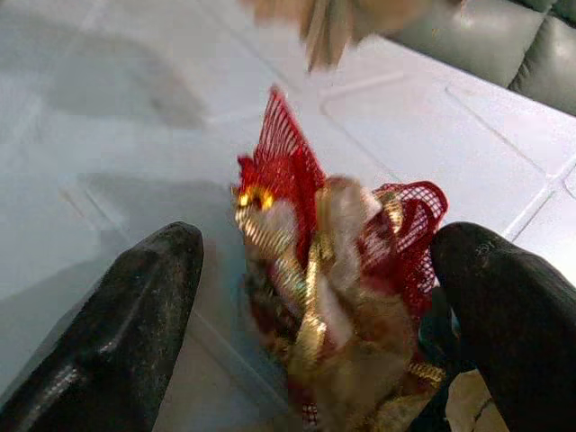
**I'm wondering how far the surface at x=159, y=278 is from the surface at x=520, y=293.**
2.8 inches

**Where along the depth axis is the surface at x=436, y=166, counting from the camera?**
8.2 inches

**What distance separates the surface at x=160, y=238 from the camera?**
3.2 inches

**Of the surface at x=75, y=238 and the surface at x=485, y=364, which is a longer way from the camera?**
the surface at x=75, y=238

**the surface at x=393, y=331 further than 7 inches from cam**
no

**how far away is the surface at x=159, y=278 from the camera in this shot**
2.8 inches

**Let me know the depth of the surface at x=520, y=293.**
2.7 inches

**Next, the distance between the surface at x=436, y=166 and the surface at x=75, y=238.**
7.2 inches

